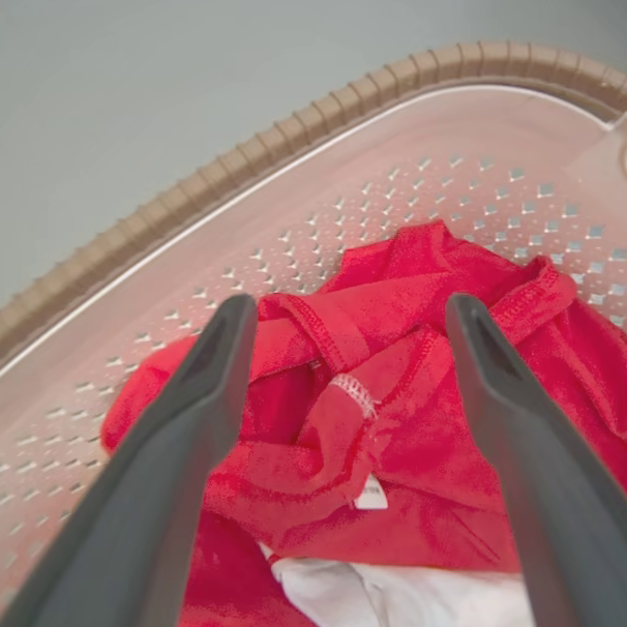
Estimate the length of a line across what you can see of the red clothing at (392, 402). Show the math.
Real size ≈ 13.9 cm
Edge pixels: (341, 269), (456, 568)
Size in pixels = √((456 - 341)² + (568 - 269)²) = 320 px
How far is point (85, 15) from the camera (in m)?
0.346
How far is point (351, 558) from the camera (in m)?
0.198
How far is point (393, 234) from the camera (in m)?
0.256
